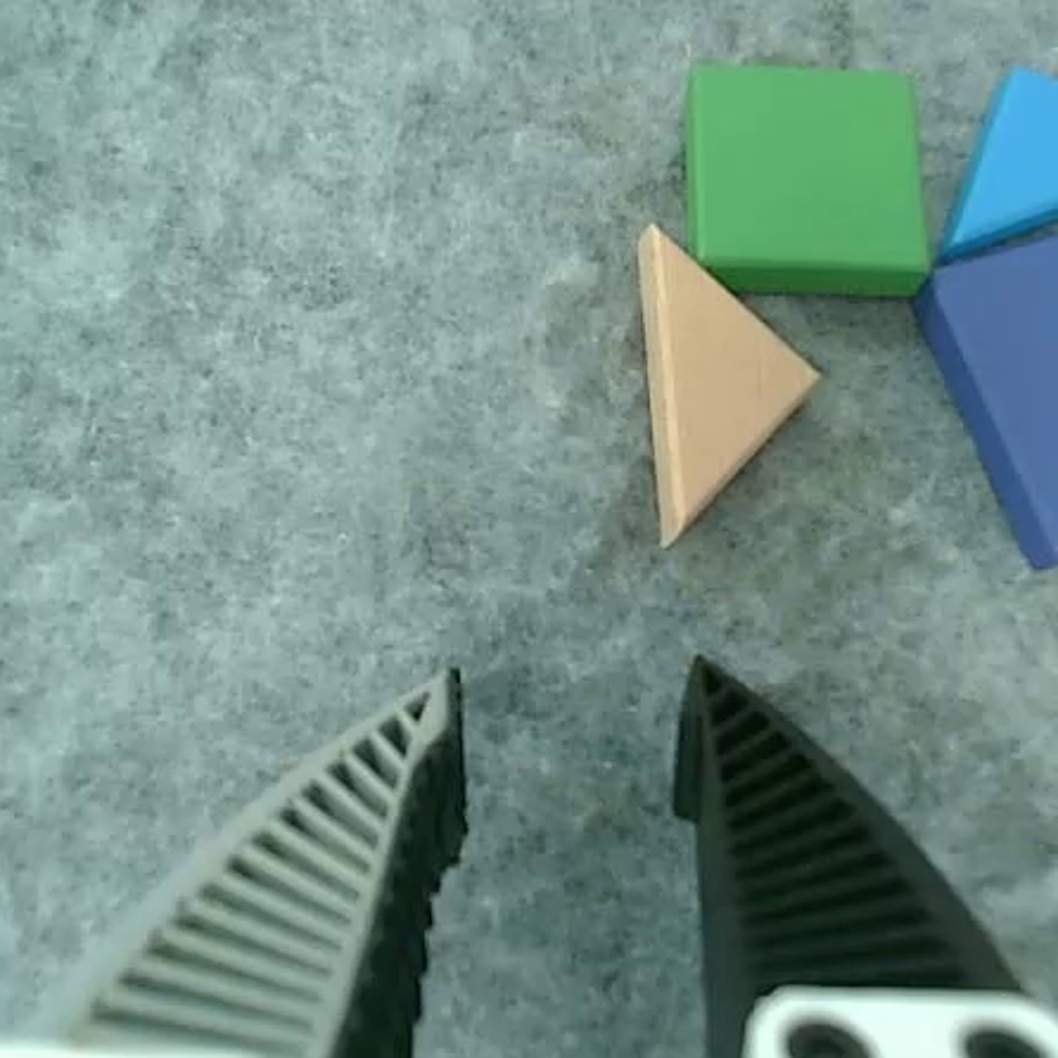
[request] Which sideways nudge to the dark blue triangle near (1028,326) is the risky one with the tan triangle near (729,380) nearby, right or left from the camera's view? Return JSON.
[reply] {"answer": "left"}
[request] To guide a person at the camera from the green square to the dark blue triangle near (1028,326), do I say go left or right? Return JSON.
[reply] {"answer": "right"}
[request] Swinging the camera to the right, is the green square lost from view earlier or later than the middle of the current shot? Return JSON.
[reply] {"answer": "later"}
